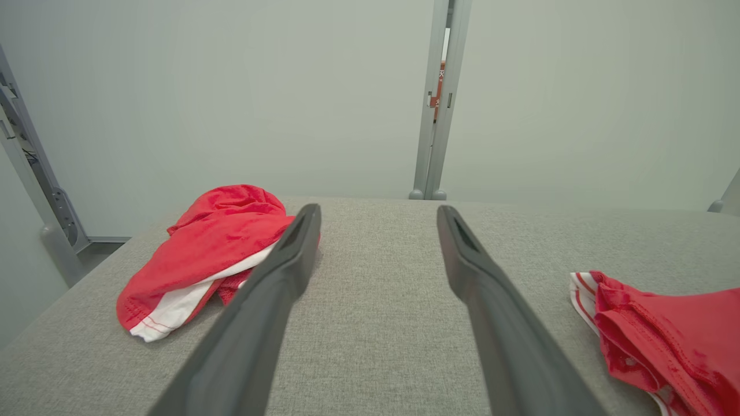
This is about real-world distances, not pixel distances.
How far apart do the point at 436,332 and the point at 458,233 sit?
0.178 metres

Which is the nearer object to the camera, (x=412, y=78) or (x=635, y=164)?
(x=412, y=78)

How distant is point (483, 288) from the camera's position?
2.89 inches

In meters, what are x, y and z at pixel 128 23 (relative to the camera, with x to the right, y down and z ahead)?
(-0.513, -0.374, 0.574)

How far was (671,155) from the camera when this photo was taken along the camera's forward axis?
0.770m

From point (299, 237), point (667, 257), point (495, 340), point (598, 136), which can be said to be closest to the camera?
point (495, 340)

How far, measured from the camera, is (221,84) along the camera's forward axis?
2.111 feet

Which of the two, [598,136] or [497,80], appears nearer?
[497,80]

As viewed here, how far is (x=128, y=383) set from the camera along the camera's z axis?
194mm

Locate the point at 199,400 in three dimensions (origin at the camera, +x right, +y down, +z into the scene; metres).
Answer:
(-0.030, 0.036, 0.048)

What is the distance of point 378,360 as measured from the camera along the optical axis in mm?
214

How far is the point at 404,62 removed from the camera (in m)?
0.642

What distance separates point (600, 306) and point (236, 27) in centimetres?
75.3

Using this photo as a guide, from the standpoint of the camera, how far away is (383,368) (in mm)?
209

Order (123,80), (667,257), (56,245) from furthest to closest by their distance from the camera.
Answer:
(123,80) → (56,245) → (667,257)

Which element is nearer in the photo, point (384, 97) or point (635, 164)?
point (384, 97)

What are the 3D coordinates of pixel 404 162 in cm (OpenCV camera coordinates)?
(9.2, -9.8, 75.3)

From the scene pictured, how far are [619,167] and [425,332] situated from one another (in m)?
0.880

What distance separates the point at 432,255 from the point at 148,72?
0.734 metres

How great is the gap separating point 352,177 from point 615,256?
56.7 cm

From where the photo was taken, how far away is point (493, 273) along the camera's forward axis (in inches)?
3.01

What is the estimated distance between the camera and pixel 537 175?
2.572 ft

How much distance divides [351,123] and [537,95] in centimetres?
46.0
